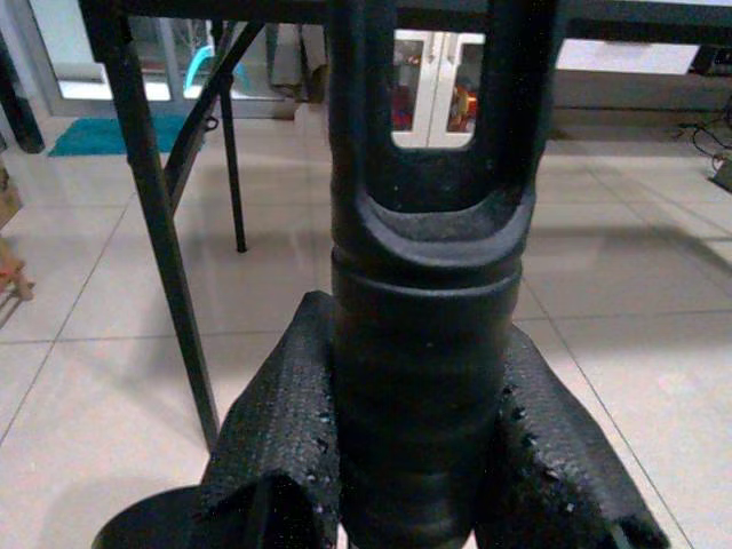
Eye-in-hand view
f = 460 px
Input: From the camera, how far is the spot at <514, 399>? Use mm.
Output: 64
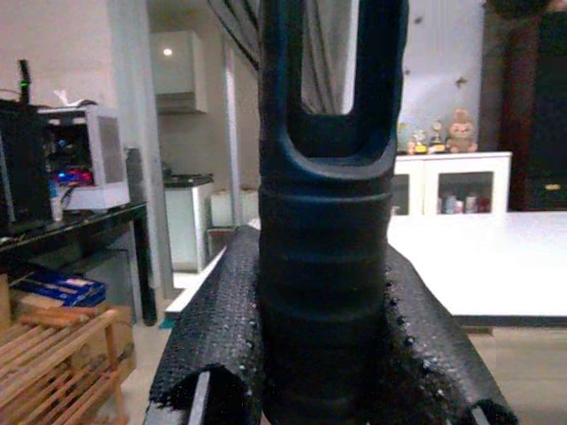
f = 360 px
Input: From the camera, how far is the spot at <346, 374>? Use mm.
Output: 66
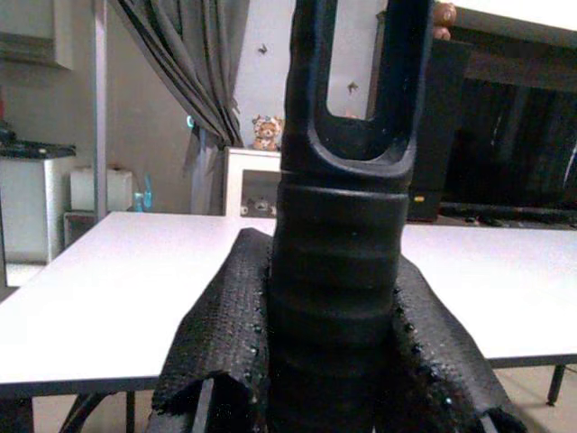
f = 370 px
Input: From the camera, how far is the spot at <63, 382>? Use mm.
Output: 348
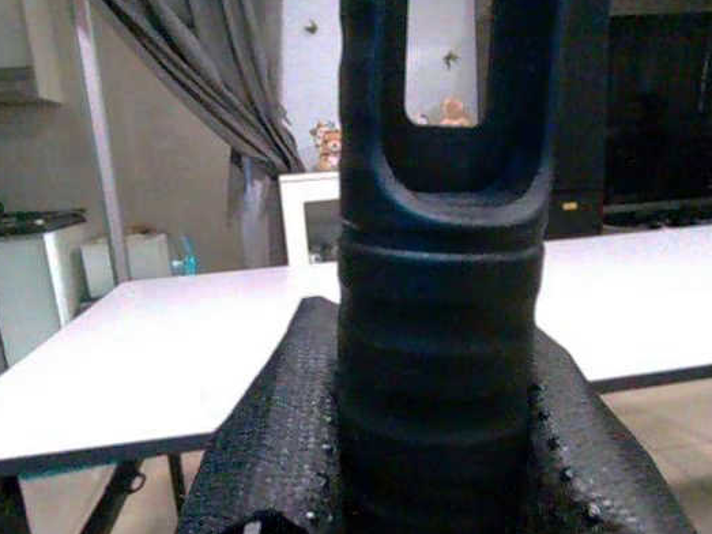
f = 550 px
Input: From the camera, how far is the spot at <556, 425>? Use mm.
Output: 63
